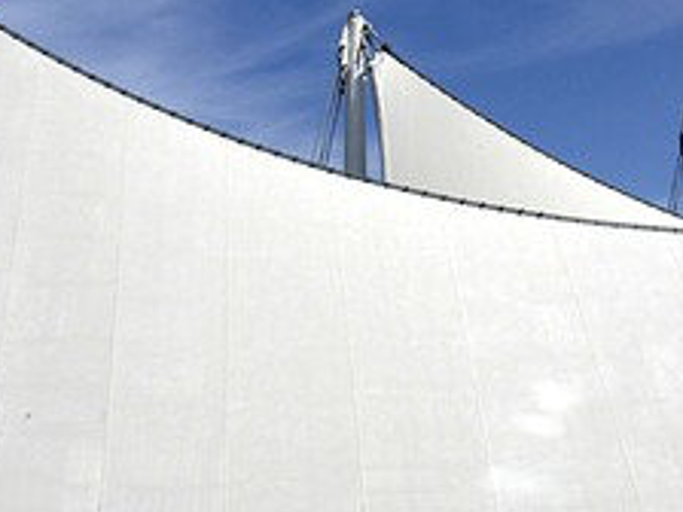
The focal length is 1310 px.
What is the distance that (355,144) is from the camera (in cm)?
2361

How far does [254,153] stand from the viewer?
16.4 metres

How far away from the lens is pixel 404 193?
17.2m

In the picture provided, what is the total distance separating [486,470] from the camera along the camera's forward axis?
580 inches
